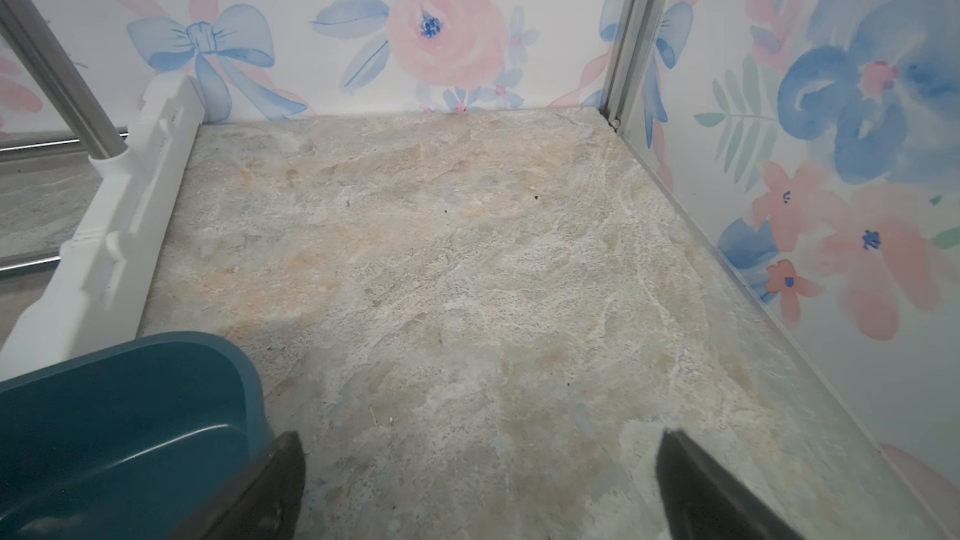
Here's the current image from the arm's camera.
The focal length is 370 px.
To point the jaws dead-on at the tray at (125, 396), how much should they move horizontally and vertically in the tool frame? Left by 7.0in / down by 2.2in.
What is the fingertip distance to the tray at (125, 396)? 7.8in.
